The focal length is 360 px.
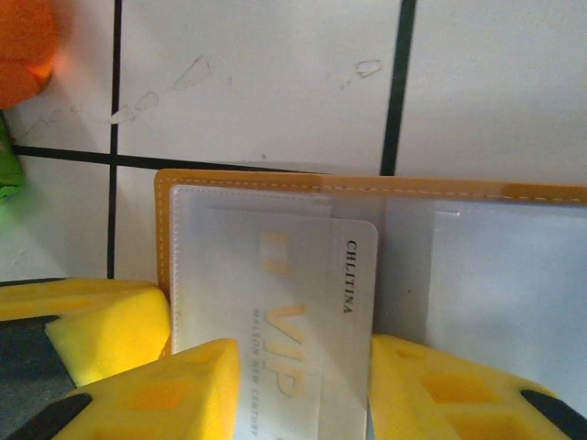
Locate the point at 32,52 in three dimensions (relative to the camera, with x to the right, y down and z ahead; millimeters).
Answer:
(-89, -59, 123)

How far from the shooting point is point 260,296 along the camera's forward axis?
3.96 inches

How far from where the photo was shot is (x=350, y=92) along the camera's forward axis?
96 millimetres

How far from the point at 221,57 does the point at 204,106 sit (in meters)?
0.02

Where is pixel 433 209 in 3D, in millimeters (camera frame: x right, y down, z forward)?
(32, -3, 83)

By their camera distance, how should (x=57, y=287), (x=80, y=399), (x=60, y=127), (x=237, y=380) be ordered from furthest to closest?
1. (x=60, y=127)
2. (x=57, y=287)
3. (x=237, y=380)
4. (x=80, y=399)

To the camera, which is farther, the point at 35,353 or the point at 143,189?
the point at 143,189

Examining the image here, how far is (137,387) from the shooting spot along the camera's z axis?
0.07m

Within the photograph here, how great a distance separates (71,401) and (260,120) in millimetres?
82

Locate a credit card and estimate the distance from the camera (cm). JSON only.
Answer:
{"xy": [312, 275], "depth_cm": 9.3}

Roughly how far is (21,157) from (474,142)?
175 millimetres

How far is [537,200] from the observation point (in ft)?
0.25

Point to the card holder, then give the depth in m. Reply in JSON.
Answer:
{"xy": [238, 180], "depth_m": 0.106}

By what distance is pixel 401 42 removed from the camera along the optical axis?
9.0 cm

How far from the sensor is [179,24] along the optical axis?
0.380 feet

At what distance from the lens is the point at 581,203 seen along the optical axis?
0.07 metres

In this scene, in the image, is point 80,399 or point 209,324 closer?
point 80,399

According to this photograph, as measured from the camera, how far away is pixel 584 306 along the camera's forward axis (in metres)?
0.07

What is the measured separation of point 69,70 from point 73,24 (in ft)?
0.06
